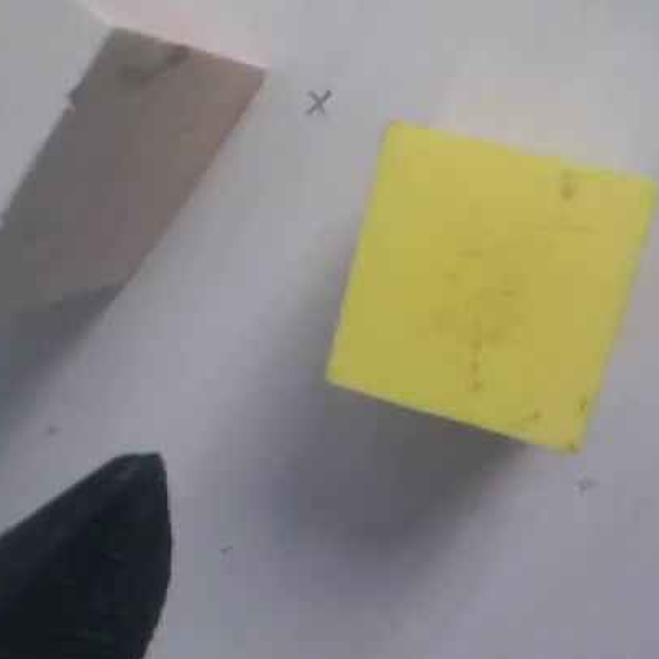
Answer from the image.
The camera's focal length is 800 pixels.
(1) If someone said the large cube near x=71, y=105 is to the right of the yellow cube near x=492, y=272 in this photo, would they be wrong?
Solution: yes
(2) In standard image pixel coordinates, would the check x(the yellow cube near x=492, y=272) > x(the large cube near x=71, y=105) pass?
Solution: yes
